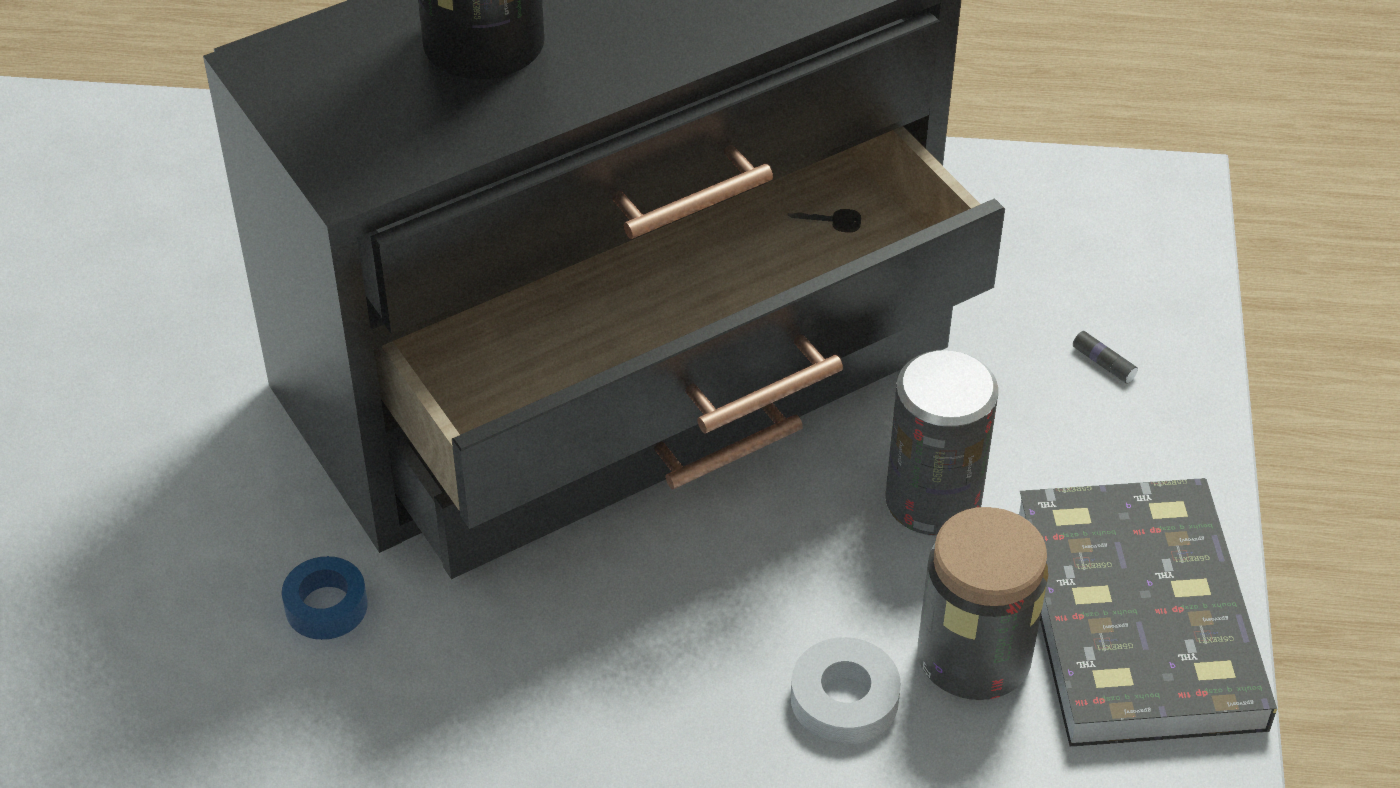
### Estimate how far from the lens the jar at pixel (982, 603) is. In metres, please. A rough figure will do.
The camera is 1.4 metres from the jar at pixel (982, 603).

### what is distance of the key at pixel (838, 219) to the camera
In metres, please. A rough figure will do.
Its depth is about 1.6 metres.

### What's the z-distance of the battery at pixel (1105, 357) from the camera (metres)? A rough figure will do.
The depth is 1.7 metres.

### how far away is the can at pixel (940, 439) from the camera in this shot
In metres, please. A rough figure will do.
I'd say 1.5 metres.

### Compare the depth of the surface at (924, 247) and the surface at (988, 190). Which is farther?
My answer is the surface at (988, 190).

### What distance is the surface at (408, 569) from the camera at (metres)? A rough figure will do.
Roughly 1.6 metres from the viewpoint.

